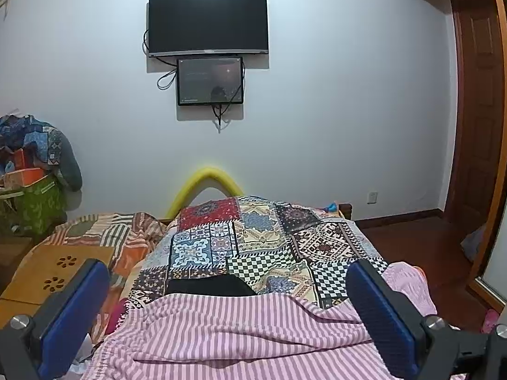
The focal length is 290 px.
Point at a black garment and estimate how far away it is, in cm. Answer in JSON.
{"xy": [227, 284], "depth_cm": 73.4}
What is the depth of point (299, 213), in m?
1.072
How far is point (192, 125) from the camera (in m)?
1.757
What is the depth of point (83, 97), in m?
1.633
